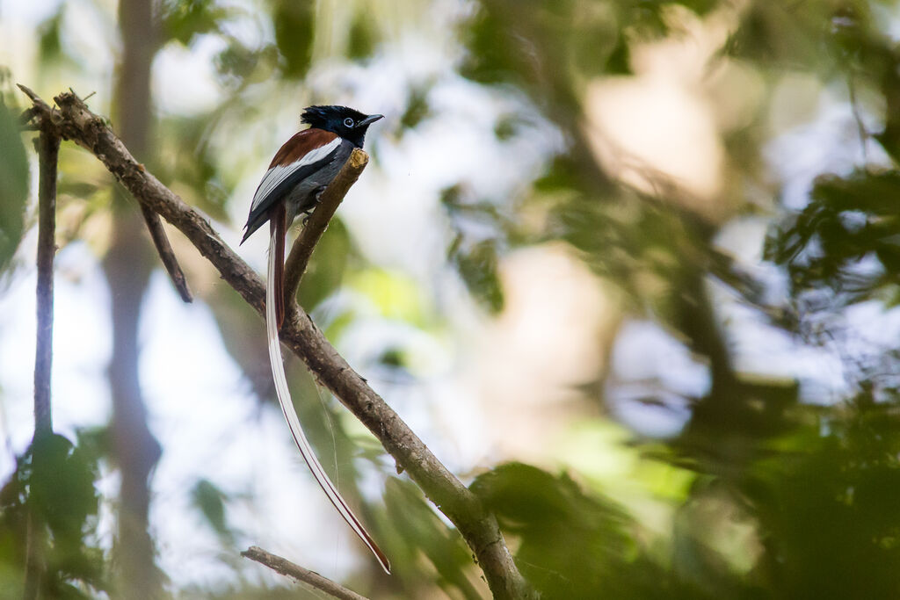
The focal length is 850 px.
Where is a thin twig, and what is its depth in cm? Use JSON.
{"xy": [45, 280], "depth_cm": 45.4}
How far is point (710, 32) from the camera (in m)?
0.399
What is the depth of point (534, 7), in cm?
51.5
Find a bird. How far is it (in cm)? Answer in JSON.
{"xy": [279, 211], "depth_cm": 48.8}
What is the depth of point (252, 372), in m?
0.597
